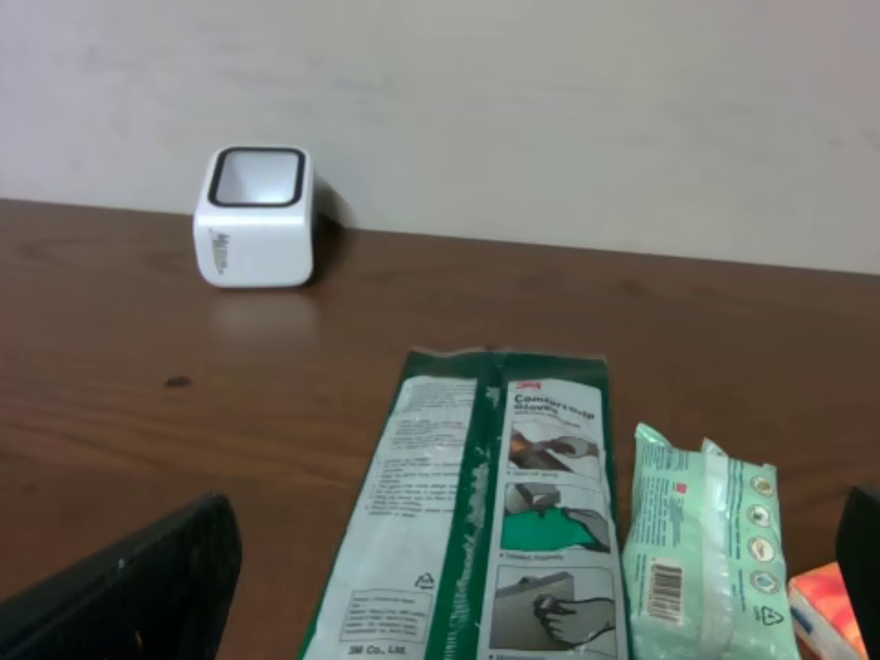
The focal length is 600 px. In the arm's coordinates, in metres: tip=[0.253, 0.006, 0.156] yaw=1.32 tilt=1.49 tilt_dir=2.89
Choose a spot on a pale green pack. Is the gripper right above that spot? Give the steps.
Pale green pack: at (701, 539)
Going straight down, the gripper lands: below the image
Offset right in the image ≈ 0.090 m
Offset up in the image ≈ 0.133 m
Image right, in the arm's axes = (cos(yaw), sin(yaw)) = (cos(1.32), sin(1.32)) = (0.248, 0.969)
Image up, in the arm's axes = (-sin(yaw), cos(yaw)) = (-0.969, 0.248)
Move = offset right * image right + offset up * image up = 0.090 * (0.248, 0.969) + 0.133 * (-0.969, 0.248) = (-0.107, 0.120) m
Goal = tip + move = (0.253, 0.006) + (-0.107, 0.120) = (0.146, 0.126) m
Distance to move = sqrt((-0.107)^2 + 0.120^2) = 0.161 m
Lined up (within 0.02 m)? 0.161 >= 0.02, so no
